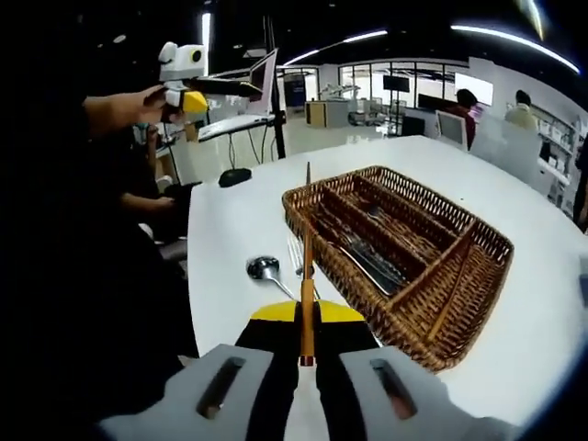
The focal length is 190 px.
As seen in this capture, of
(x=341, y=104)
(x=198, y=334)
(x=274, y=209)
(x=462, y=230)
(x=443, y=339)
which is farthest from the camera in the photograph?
(x=341, y=104)

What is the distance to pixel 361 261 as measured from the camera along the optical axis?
10.11 inches

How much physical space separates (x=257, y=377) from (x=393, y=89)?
14.882 ft

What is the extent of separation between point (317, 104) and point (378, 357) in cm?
545.6

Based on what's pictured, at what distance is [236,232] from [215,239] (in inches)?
1.67

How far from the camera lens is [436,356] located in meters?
0.13

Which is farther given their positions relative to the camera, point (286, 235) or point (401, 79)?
point (401, 79)

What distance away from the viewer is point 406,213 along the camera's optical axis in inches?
11.85

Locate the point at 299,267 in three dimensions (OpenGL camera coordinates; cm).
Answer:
(-0.7, -7.5, -26.5)

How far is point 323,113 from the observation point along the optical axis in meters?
4.54

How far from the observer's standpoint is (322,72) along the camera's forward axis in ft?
17.65

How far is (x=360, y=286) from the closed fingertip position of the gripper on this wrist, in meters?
0.07

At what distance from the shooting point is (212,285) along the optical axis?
0.795 feet

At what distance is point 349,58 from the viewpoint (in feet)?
15.46

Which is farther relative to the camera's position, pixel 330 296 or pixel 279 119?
pixel 279 119

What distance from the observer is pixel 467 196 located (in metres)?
0.38

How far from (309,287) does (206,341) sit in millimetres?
165

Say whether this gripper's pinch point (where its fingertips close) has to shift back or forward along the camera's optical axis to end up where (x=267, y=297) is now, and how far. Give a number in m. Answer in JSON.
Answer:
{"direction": "forward", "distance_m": 0.097}

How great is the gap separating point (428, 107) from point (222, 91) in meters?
5.25

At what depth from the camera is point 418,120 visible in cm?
347.9

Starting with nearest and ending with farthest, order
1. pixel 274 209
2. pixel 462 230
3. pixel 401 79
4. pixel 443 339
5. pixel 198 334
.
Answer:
pixel 443 339 < pixel 198 334 < pixel 462 230 < pixel 274 209 < pixel 401 79

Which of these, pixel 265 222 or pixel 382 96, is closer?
pixel 265 222

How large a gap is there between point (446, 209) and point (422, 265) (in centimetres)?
17.3

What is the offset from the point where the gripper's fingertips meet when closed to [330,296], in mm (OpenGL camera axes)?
(20, -47, -97)

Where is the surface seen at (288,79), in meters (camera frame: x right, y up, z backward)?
(-0.544, 4.477, -5.308)

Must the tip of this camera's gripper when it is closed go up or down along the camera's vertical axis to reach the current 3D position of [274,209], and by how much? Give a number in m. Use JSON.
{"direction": "up", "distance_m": 0.066}

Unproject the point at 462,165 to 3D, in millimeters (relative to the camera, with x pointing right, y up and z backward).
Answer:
(615, 189, -556)
